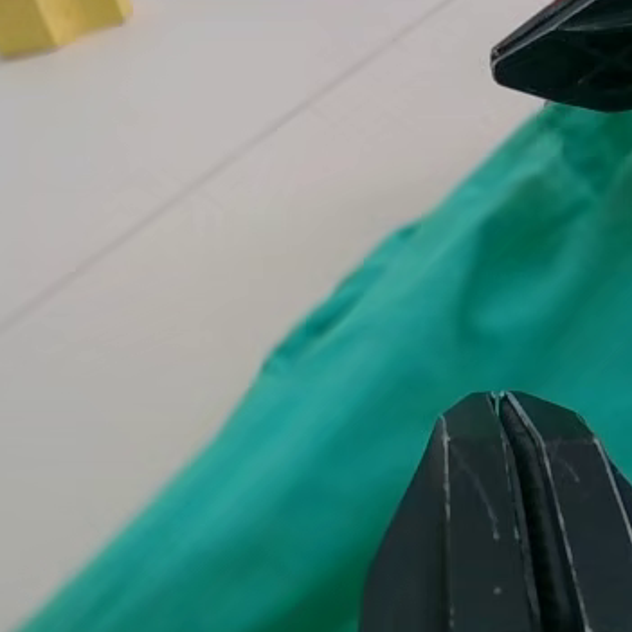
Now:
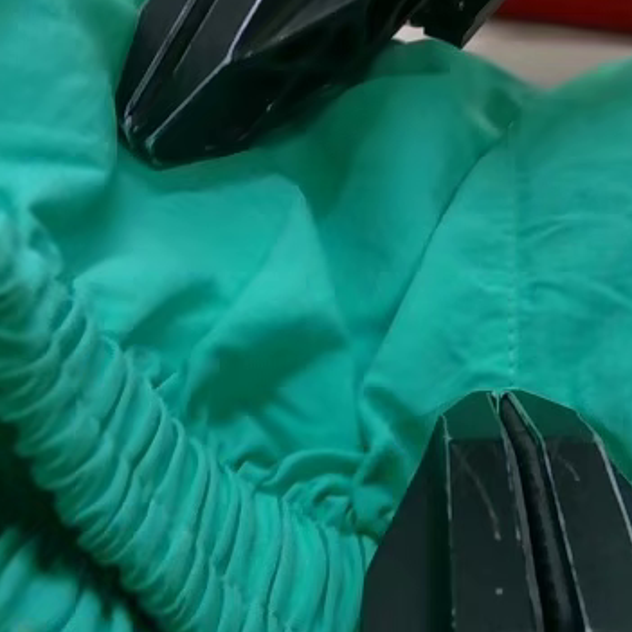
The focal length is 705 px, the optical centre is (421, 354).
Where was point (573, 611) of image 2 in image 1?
on the gripper
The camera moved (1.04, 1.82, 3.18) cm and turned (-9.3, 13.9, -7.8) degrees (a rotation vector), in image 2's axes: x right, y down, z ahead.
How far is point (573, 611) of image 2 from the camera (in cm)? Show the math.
Match in image 1: it moves with the camera, so can't triangulate
Depth ≈ 5.8 cm
